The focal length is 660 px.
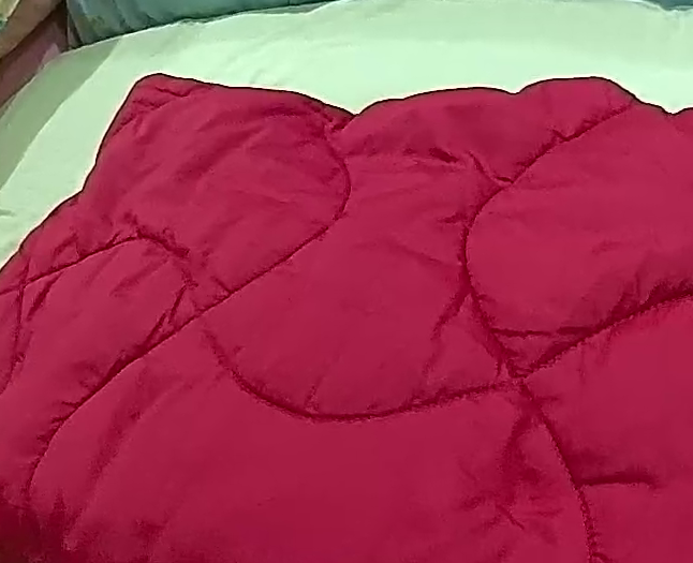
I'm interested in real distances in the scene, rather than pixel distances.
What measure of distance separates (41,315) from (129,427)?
0.114 m

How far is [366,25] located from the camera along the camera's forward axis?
0.594 metres

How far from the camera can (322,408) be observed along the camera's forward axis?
0.206 meters

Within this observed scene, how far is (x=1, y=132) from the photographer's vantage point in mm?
742

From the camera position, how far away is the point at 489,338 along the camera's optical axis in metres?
0.209

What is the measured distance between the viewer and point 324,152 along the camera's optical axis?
1.114 feet

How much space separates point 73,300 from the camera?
298 mm

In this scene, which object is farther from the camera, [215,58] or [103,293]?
[215,58]

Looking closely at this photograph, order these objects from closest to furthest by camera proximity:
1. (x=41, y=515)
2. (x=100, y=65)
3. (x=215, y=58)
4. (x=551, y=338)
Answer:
1. (x=551, y=338)
2. (x=41, y=515)
3. (x=215, y=58)
4. (x=100, y=65)

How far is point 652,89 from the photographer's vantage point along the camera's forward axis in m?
0.432

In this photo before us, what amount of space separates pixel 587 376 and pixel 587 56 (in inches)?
14.70

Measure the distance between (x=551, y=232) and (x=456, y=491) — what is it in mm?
105

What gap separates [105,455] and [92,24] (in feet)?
2.537

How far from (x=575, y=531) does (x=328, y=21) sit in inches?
22.38

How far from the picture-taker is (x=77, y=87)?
0.743m

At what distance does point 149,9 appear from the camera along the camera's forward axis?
0.765m

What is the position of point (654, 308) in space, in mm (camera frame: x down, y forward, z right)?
(7, 194, 97)

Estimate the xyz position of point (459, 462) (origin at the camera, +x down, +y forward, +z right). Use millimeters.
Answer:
(51, 180, 32)

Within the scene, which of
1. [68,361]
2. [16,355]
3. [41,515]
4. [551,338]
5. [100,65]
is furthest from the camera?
[100,65]

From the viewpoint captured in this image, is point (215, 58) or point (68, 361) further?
point (215, 58)

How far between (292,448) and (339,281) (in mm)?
69

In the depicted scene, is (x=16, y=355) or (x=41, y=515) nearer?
(x=41, y=515)

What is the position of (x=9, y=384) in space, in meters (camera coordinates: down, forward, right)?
(0.042, 0.289, -0.167)
